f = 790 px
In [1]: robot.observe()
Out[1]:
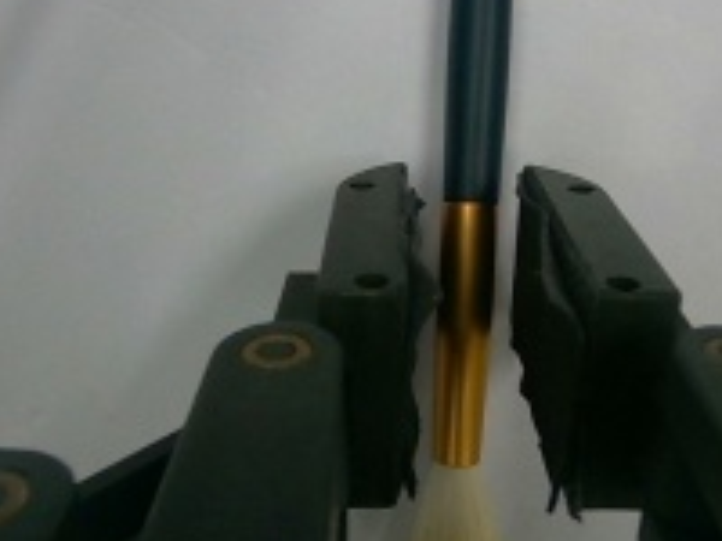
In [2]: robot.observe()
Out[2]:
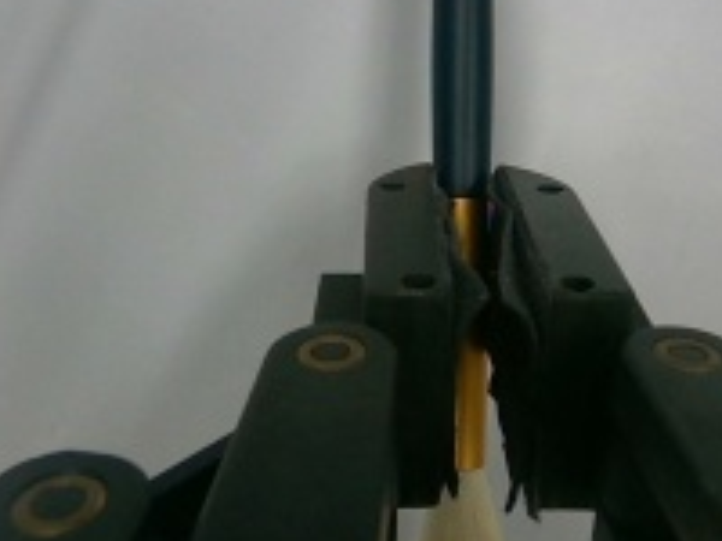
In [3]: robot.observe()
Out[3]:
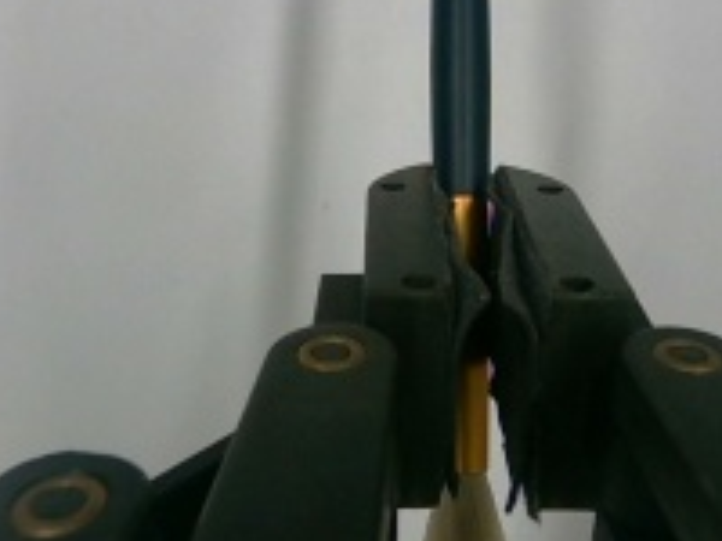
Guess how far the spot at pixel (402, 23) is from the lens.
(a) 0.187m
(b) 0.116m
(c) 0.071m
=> (a) 0.187m
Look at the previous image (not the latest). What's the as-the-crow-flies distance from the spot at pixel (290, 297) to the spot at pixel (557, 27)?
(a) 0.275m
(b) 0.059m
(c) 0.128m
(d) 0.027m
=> (b) 0.059m
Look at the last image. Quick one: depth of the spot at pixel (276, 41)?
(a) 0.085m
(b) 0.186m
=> (b) 0.186m
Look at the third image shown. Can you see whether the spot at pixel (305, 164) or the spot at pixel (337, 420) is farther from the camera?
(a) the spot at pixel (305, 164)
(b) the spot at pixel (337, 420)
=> (a) the spot at pixel (305, 164)
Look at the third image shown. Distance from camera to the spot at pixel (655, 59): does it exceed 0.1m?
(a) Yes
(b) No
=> (a) Yes
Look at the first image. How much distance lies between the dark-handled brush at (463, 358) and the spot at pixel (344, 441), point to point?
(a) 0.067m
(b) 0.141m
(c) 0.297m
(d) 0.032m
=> (d) 0.032m
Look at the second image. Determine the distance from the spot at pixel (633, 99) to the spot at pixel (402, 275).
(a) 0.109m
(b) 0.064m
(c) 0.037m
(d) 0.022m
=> (b) 0.064m
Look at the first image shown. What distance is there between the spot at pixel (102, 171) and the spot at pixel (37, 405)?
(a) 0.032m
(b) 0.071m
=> (a) 0.032m
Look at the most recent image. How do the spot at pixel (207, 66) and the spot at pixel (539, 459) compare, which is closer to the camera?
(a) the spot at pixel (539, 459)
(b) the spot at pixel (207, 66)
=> (a) the spot at pixel (539, 459)
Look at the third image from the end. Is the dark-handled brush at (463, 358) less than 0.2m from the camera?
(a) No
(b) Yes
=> (b) Yes
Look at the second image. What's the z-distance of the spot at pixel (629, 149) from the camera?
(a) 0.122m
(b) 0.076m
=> (a) 0.122m
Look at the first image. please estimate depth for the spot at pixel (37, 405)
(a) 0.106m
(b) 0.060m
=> (a) 0.106m
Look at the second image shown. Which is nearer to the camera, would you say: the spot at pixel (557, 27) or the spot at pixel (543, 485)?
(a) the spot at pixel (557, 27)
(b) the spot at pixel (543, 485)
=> (b) the spot at pixel (543, 485)
